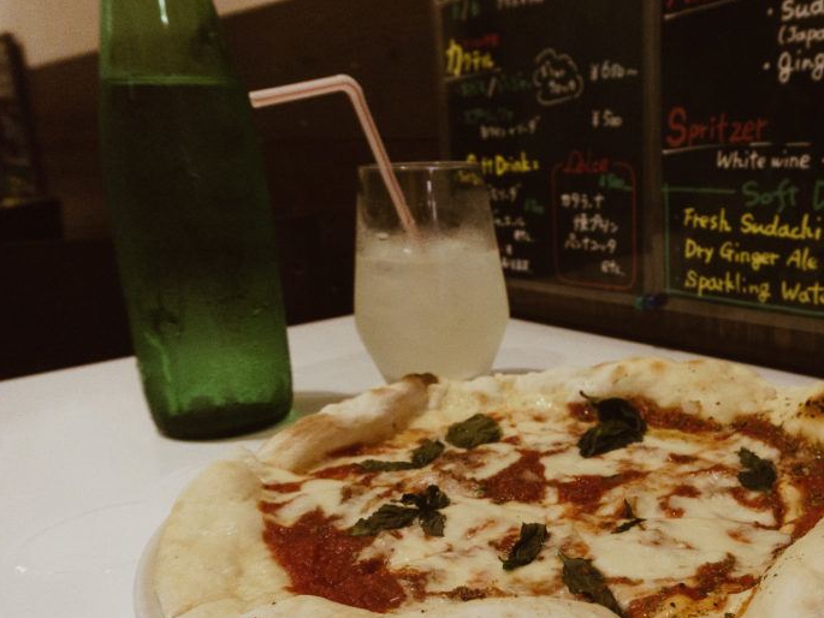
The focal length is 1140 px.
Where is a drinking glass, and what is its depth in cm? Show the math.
Pixel: (428, 273)
Edge pixels: (419, 162), (437, 374)
Size in the image = √((437 - 419)² + (374 - 162)²) = 213 px
Real size ≈ 10.3 cm
Depth = focal length × real size / size in the image = 1140 × 10.3 / 213 = 55.1 cm
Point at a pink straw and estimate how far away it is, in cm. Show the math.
Pixel: (362, 120)
Edge pixels: (301, 83), (418, 237)
Size in the image = √((418 - 301)² + (237 - 83)²) = 193 px
Real size ≈ 8.8 cm
Depth = focal length × real size / size in the image = 1140 × 8.8 / 193 = 52.0 cm
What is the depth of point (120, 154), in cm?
48.5
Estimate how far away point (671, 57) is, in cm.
63.7
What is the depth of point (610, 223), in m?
0.706
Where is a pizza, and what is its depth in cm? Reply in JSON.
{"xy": [561, 544], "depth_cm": 37.6}
